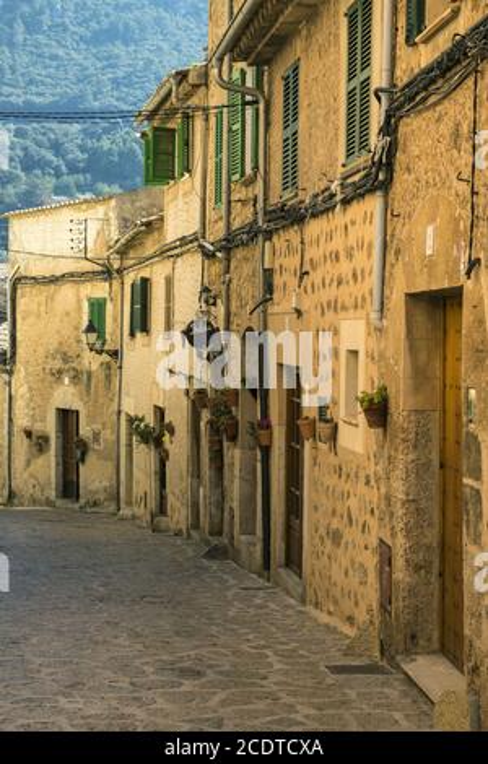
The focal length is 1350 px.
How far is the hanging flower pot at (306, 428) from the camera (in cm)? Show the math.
Endpoints: (306, 416), (306, 441)
Real span: about 22.2 cm
Span in the image = 441 - 416 = 25 px
Distance from the camera = focal length * real span / span in the image = 1350 * 22.2 / 25 = 1198.8 cm
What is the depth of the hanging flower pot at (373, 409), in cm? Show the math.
Endpoints: (378, 386), (378, 428)
Real span: about 29.4 cm
Span in the image = 428 - 386 = 42 px
Distance from the camera = focal length * real span / span in the image = 1350 * 29.4 / 42 = 945.0 cm
